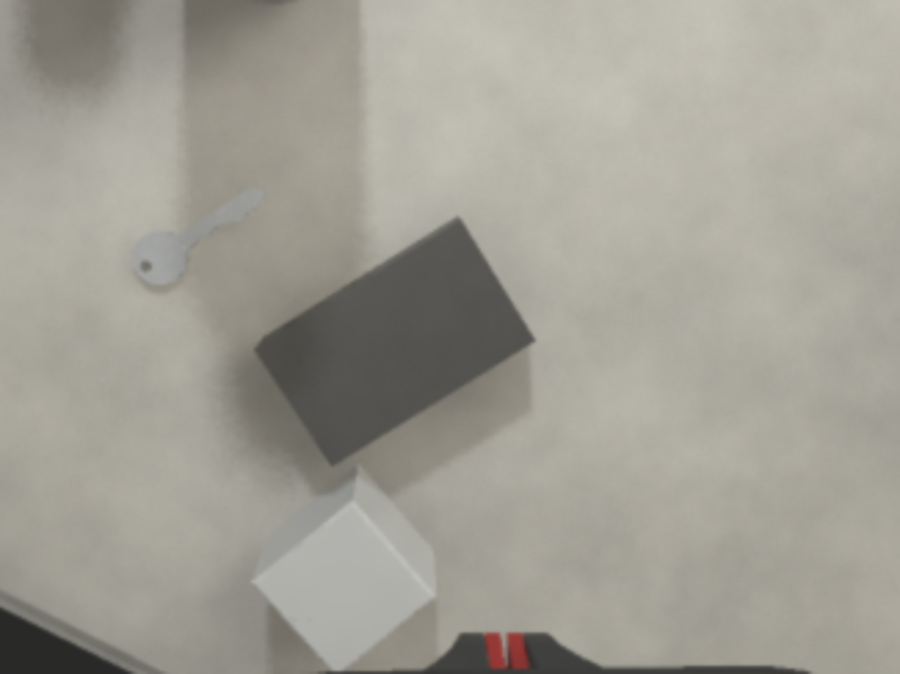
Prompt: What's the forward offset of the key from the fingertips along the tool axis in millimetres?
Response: Roughly 221 millimeters.

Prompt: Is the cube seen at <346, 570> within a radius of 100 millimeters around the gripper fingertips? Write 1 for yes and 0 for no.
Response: 0

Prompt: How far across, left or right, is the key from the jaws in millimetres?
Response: Left: 98 millimeters.

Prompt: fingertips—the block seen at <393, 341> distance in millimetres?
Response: Roughly 203 millimeters.

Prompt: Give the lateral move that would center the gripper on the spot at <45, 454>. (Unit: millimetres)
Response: Left: 147 millimeters.

